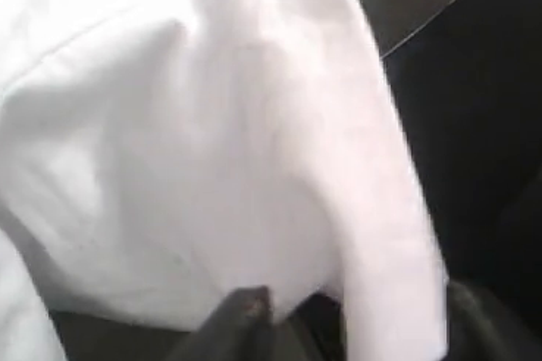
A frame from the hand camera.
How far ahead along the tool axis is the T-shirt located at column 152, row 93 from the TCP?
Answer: 0.092 m.
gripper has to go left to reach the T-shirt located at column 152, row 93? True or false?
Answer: True.
